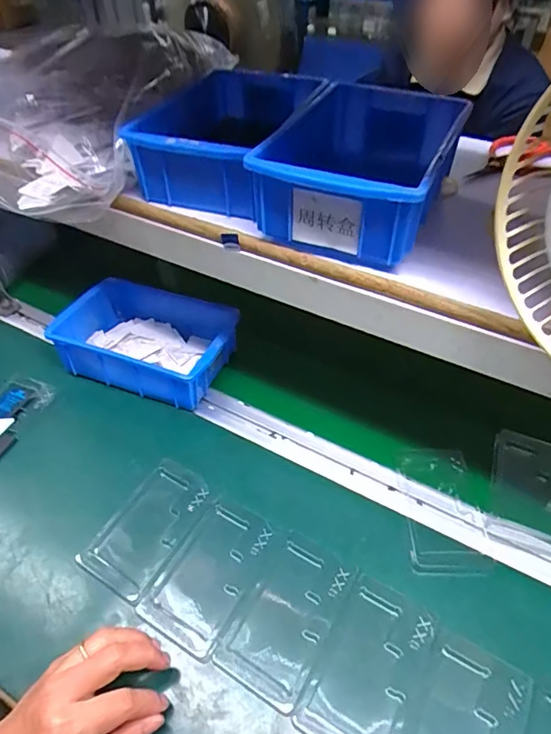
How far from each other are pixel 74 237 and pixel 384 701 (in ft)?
2.206

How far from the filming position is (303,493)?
1.627 feet

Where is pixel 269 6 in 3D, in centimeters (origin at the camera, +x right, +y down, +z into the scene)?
(-1.3, -74.7, 100.4)

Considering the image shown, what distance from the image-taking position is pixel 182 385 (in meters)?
0.535

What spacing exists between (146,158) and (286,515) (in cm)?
34.7

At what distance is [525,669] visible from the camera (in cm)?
38.2

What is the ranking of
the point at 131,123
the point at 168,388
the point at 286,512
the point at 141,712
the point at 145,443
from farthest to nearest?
the point at 145,443, the point at 168,388, the point at 286,512, the point at 131,123, the point at 141,712

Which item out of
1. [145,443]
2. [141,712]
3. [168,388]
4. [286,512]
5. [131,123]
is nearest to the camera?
[141,712]

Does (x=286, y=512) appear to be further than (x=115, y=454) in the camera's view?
No

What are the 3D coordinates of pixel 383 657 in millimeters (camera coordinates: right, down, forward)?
(87, 235, 392)

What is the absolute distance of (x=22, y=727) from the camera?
1.047 ft

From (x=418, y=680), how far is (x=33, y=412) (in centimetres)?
48.3

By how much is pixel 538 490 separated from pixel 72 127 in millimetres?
614

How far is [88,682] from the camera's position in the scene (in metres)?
0.333

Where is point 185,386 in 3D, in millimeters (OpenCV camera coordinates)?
(-99, 21, 532)

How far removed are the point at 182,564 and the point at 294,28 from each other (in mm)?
1174

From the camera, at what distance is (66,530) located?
26.20 inches

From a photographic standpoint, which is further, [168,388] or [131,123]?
[168,388]

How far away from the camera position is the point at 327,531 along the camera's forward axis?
0.464 meters

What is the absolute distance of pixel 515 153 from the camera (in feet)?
0.866

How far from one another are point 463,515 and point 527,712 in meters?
0.161

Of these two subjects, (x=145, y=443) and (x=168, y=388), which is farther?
(x=145, y=443)

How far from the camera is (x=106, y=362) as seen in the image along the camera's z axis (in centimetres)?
57.6
